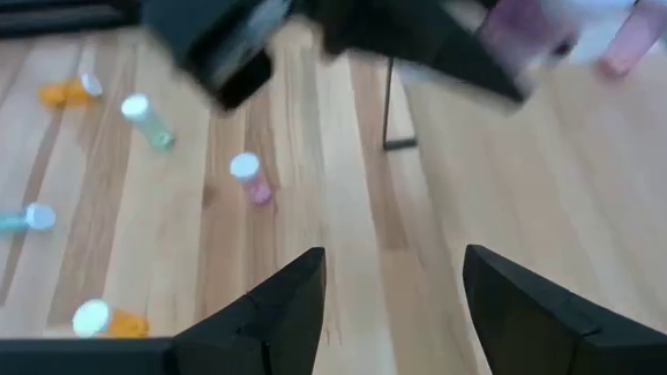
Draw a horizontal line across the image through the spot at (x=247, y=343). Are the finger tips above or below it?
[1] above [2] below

1

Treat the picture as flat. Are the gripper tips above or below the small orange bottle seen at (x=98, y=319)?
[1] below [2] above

2

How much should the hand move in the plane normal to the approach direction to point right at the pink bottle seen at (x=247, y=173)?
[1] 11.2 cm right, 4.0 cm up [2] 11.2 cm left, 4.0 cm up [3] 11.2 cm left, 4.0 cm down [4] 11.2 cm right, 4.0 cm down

3

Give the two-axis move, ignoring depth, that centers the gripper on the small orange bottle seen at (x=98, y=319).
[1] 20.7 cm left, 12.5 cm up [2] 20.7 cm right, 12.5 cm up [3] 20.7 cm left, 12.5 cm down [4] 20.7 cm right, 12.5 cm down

3

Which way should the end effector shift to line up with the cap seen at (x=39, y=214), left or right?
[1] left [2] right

1

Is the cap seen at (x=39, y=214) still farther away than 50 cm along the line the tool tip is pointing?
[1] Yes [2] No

2

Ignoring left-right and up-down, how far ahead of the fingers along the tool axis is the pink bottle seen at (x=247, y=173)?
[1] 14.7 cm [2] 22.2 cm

2

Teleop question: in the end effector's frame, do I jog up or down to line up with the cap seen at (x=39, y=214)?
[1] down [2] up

1

